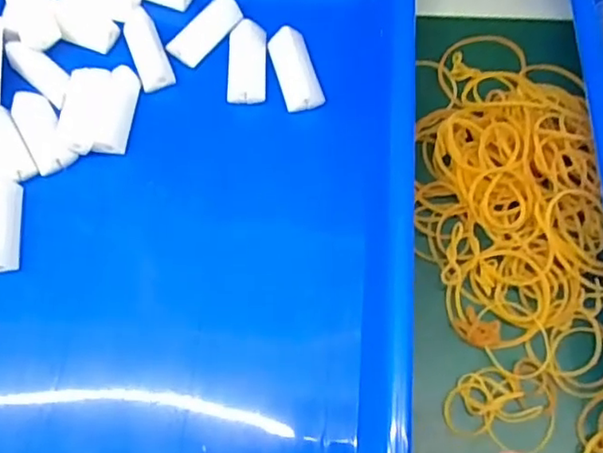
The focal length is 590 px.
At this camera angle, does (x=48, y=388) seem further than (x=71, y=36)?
No

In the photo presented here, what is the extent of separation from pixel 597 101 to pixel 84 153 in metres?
0.261

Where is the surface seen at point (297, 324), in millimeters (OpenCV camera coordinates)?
(-2, 47, 281)

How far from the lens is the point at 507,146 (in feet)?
0.999

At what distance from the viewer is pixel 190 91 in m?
0.325

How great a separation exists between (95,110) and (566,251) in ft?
0.810

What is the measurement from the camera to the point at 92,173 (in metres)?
0.308

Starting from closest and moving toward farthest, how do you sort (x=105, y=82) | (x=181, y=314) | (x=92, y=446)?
1. (x=92, y=446)
2. (x=181, y=314)
3. (x=105, y=82)

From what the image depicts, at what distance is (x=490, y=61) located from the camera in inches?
13.55

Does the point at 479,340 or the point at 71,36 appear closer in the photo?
the point at 479,340

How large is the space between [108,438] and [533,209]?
8.90 inches

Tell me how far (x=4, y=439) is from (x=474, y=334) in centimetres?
21.7

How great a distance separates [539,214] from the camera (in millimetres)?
293

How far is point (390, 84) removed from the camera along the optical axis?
30.5 cm

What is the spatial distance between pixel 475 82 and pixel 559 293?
12.6 cm

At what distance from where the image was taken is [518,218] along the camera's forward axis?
29.5 cm

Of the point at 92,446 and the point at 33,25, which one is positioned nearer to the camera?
the point at 92,446

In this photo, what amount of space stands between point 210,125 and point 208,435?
15.9 centimetres

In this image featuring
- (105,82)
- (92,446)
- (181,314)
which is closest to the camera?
(92,446)

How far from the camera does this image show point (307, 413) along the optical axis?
262 mm

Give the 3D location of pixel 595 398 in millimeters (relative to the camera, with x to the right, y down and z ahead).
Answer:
(132, 77, 270)

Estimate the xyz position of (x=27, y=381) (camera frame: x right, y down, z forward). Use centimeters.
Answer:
(-12.5, 7.1, 26.7)

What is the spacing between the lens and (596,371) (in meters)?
0.277
